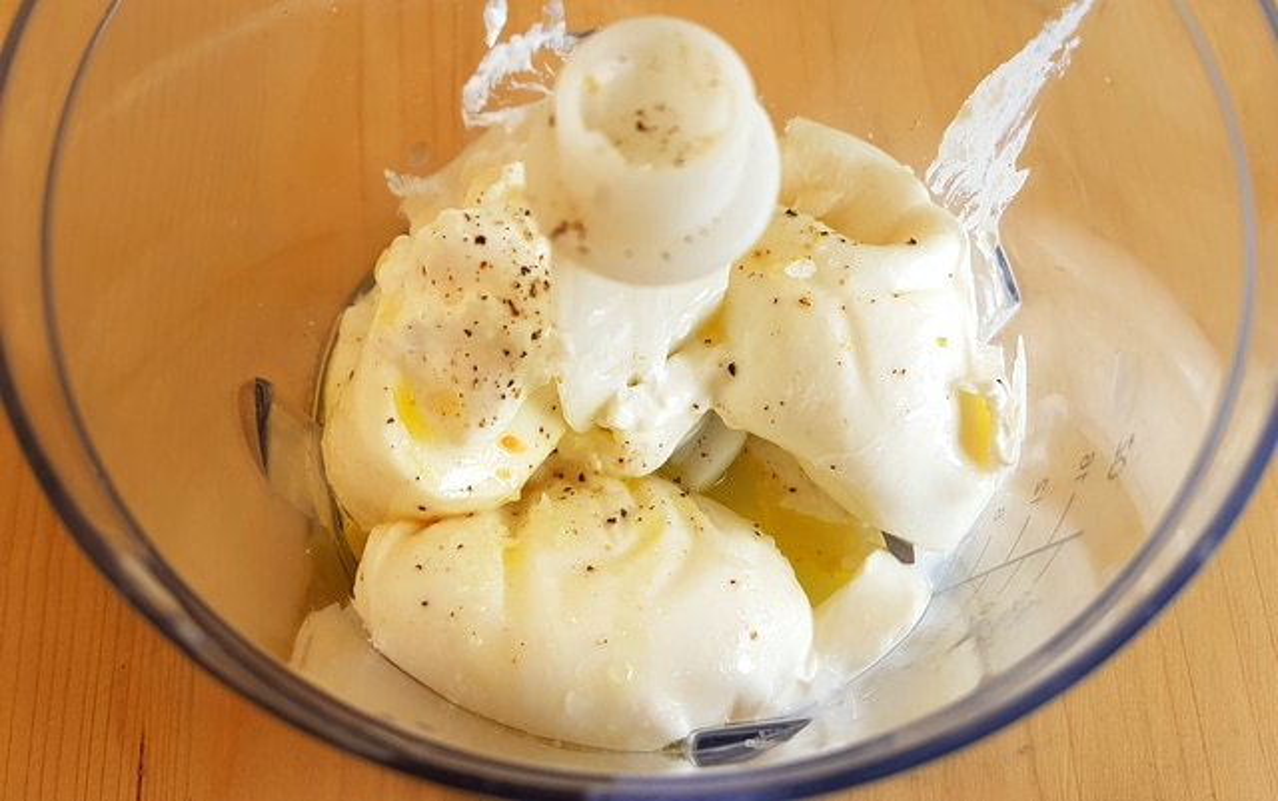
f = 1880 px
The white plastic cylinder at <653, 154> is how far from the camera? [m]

Depth: 0.29 meters.

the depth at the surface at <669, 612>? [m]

Around 0.33 meters.

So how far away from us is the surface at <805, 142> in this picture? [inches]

It's about 15 inches away.

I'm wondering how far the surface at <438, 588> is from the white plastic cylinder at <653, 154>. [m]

Around 0.09 meters.

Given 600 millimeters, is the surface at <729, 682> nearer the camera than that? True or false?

True.

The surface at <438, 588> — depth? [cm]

Its depth is about 33 centimeters.

